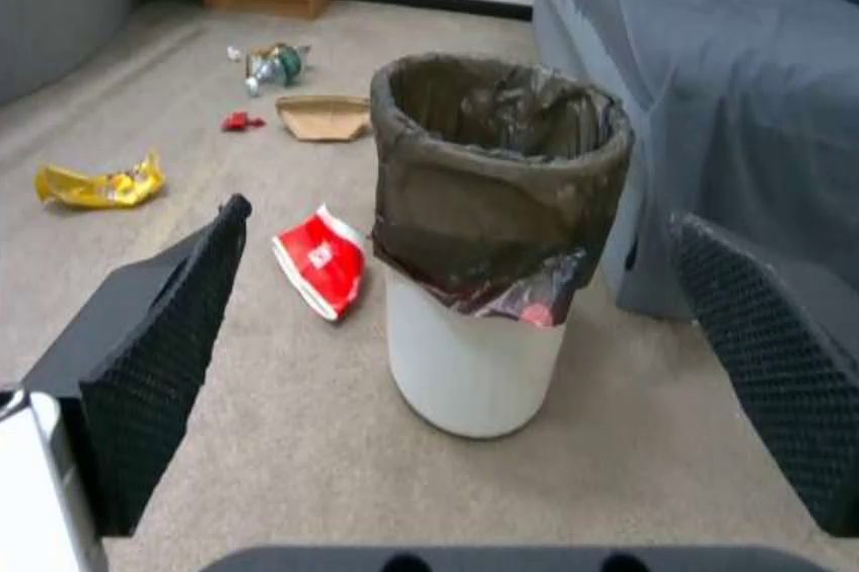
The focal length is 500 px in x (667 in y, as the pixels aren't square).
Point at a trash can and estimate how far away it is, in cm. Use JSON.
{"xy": [503, 158], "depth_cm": 38.3}
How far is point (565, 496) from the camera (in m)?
0.48
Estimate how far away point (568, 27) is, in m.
1.09
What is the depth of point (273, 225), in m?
0.80
